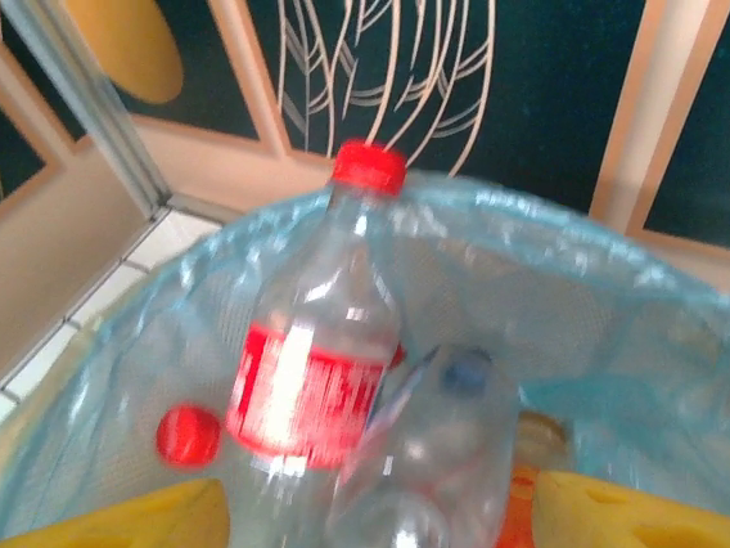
**Question:** Which half, top or bottom, does the light-blue bag at column 679, row 412 occupy after the frame is given a three-quarter turn clockwise?
**Answer:** top

**Question:** Splitting the photo down the middle, which half would be wrong to throw away if the part of the light-blue bag at column 679, row 412 is needed, left or right?
**Answer:** right

